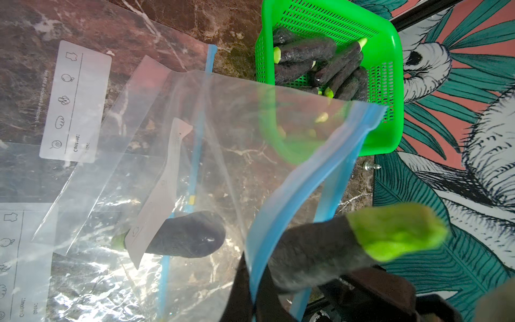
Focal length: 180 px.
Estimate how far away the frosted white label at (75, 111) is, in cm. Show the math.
Physical size ≈ 13.9 cm
Opposite edges: (66, 160), (87, 48)
Apparent size = sqrt((87 - 66)^2 + (160 - 48)^2) = 114 px
Distance from the camera = focal length * physical size / apparent size = 180 * 13.9 / 114 = 21.9 cm
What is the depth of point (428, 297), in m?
0.11
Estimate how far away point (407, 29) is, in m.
0.56
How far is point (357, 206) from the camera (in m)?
0.51
